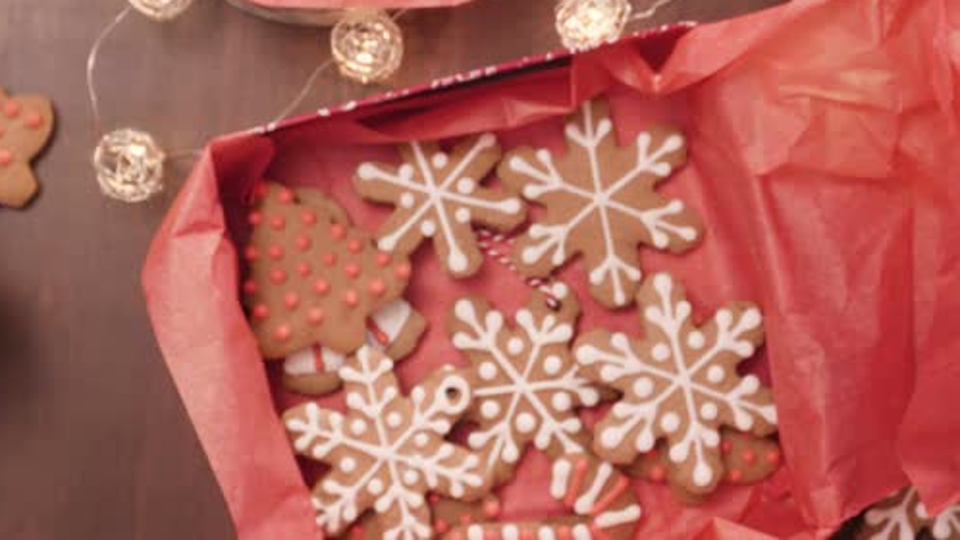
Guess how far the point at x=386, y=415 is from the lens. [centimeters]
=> 63.9 centimeters
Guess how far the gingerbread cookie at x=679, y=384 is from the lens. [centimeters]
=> 64.9 centimeters
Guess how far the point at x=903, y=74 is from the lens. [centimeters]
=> 59.5 centimeters
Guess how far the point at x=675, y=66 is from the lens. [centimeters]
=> 62.0 centimeters
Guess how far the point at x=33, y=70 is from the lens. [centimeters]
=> 65.9 centimeters
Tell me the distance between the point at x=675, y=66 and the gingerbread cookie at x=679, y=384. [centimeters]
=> 12.7 centimeters
